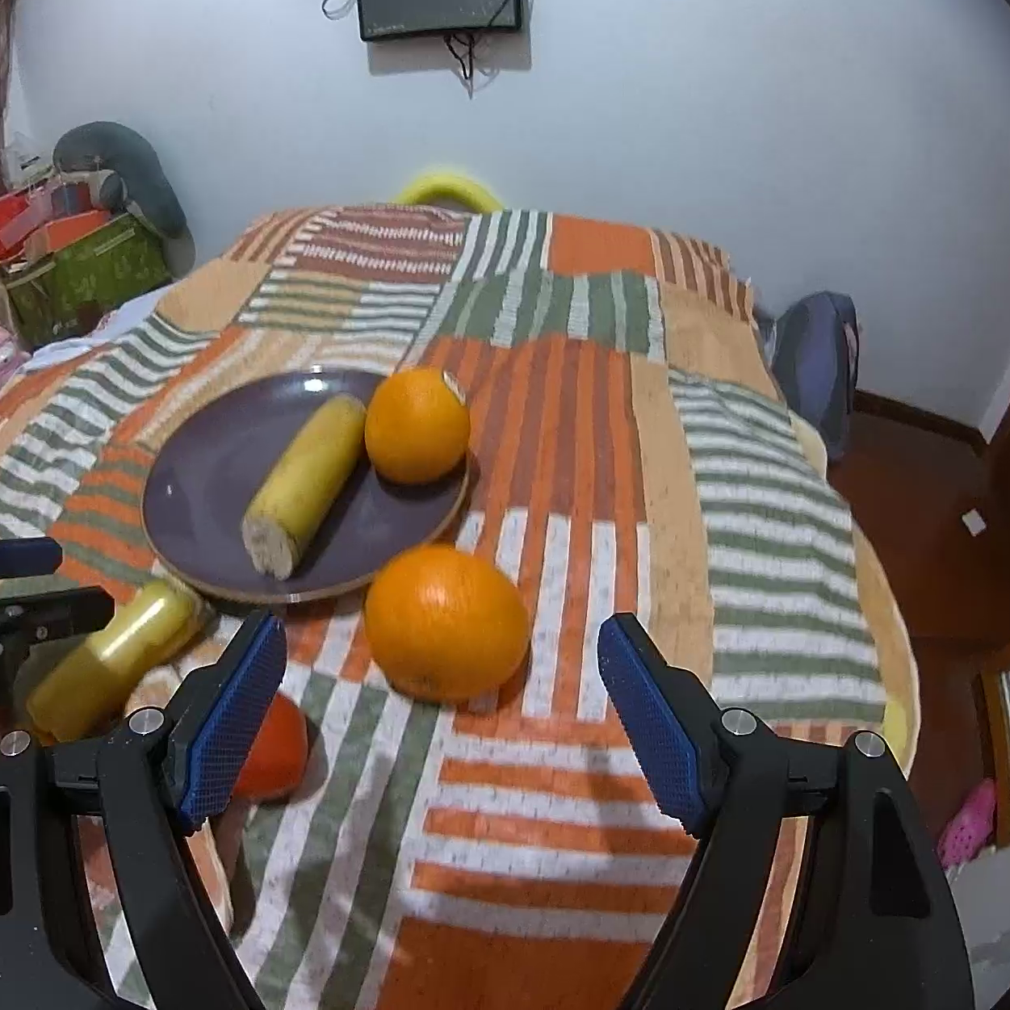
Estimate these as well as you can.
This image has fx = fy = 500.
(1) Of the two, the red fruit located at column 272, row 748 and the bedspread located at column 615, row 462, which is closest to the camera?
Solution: the red fruit
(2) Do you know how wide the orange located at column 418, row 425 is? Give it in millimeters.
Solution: 57 mm
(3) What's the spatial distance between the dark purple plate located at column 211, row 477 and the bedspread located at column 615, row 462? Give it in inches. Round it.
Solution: 10 in
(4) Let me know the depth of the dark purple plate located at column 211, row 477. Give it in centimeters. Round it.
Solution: 28 cm
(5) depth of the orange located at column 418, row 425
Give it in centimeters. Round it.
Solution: 25 cm
